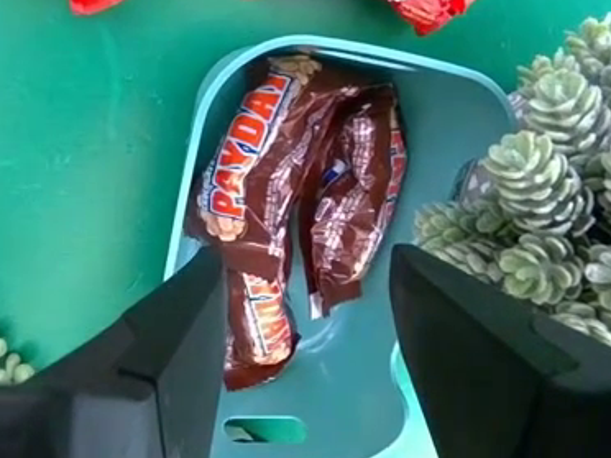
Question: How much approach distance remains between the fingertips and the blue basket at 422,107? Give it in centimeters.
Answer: Around 10.5 centimeters to go.

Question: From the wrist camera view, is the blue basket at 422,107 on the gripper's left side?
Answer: no

